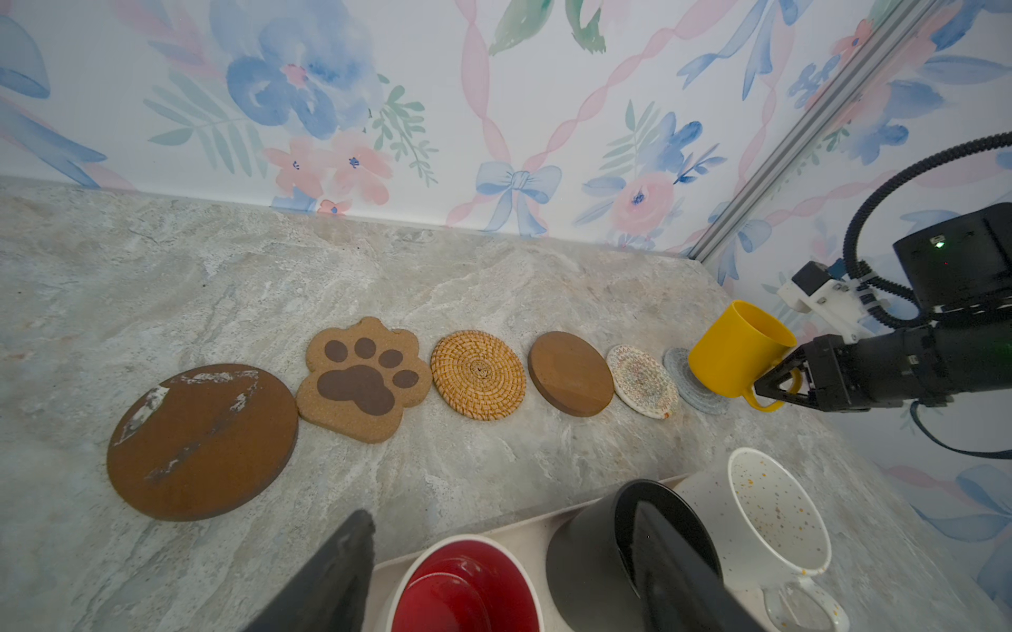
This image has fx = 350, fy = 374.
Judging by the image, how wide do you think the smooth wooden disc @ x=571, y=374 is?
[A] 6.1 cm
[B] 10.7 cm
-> B
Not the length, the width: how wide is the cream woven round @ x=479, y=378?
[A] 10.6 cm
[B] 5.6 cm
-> A
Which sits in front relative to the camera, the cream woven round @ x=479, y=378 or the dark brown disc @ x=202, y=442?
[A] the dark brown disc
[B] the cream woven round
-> A
